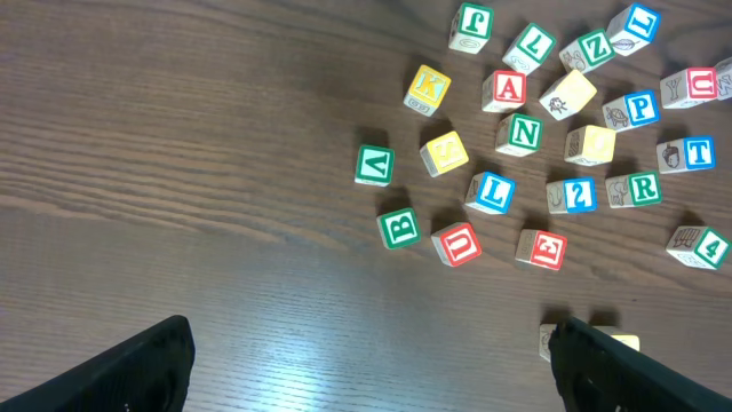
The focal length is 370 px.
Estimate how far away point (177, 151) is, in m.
0.338
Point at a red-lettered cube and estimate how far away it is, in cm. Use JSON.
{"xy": [455, 242], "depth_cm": 32.4}
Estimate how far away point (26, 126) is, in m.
0.329
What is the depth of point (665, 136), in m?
0.377
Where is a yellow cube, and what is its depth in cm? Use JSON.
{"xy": [443, 152], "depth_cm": 32.8}
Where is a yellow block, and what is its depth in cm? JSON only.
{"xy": [575, 87], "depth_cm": 34.0}
